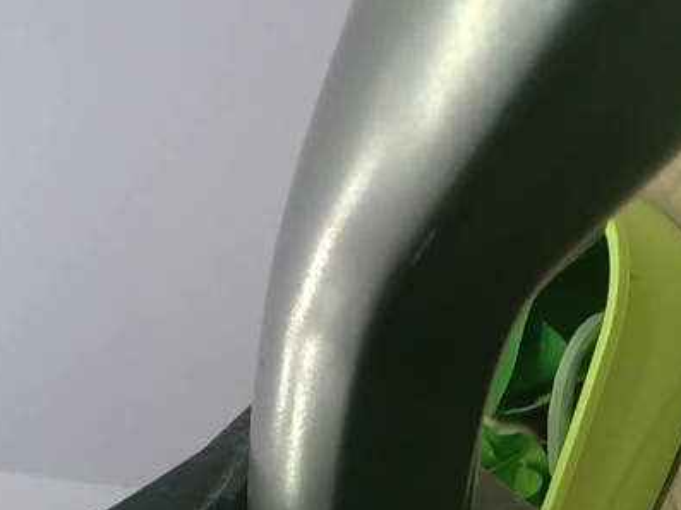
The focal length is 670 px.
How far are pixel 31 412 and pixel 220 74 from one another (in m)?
0.37

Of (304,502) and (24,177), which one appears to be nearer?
(304,502)

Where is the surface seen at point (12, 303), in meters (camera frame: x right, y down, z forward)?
(-0.297, 0.044, 0.622)

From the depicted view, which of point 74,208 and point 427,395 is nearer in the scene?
point 427,395

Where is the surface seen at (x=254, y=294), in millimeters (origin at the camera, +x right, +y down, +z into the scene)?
(-80, 38, 638)

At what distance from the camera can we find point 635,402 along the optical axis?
0.34 m

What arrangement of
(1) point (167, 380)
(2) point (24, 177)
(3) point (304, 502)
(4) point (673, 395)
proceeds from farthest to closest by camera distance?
(1) point (167, 380) → (2) point (24, 177) → (4) point (673, 395) → (3) point (304, 502)

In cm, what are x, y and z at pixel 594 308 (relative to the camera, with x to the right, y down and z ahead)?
(14.2, 3.0, 36.5)

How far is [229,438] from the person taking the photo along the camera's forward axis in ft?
0.38

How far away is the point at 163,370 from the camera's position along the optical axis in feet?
2.14

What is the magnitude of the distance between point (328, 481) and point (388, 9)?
47 mm

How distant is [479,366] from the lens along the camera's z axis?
6.6 centimetres

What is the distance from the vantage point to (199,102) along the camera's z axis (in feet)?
1.97

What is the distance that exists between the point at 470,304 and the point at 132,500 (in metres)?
0.06

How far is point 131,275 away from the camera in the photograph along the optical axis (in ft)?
2.06

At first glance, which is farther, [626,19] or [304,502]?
[304,502]

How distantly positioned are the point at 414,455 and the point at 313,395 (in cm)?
1.2

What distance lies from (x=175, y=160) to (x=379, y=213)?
1.879 feet

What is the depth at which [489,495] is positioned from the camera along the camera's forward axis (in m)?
0.09

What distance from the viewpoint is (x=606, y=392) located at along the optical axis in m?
0.33

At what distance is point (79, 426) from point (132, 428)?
50mm

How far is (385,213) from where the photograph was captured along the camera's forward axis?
6.1cm

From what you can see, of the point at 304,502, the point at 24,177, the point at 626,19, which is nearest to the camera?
the point at 626,19
